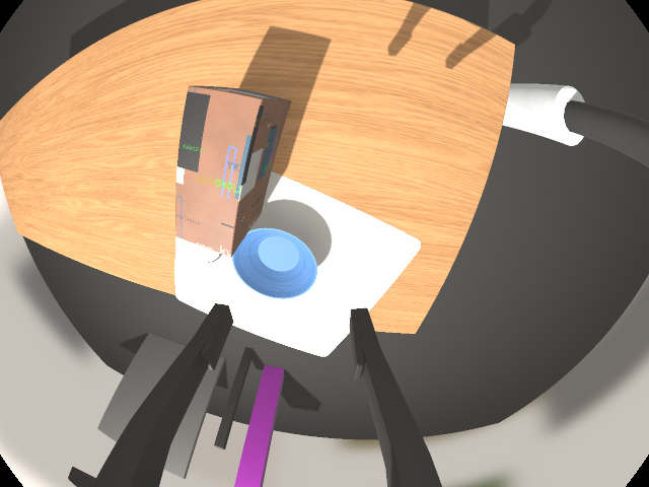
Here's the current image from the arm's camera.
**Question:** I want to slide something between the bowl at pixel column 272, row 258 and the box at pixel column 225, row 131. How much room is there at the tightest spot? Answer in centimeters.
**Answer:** 0.5 centimeters

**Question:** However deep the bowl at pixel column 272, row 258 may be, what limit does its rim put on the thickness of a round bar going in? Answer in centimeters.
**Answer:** 11.7 centimeters

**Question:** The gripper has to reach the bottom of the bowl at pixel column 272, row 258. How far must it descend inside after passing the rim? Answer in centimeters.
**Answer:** 3.0 centimeters

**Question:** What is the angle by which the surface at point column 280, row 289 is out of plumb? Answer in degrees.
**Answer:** 42 deg

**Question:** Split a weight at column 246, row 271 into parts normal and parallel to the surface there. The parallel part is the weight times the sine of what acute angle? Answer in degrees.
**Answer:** 48 deg

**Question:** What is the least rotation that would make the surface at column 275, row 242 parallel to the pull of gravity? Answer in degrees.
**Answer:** 90 deg

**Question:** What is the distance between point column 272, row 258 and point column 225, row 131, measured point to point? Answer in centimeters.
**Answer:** 21.6 centimeters

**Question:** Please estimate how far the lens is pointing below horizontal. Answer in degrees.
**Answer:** 57 deg

